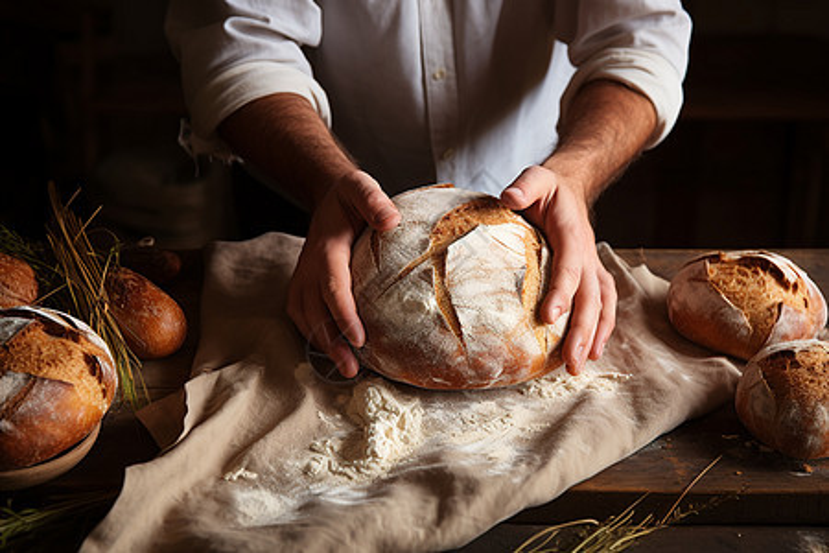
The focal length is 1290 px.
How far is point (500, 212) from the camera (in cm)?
113.8
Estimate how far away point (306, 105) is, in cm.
132.8
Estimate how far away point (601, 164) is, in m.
1.27
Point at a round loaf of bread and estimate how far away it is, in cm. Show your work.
Pixel: (454, 294)
Endpoints: (395, 198), (531, 376)
Span in the image = √((531 - 395)² + (376 - 198)²) = 224 px
Actual span ≈ 19.0 cm
Depth = focal length × actual span / span in the image = 1290 × 19.0 / 224 = 109.4 cm
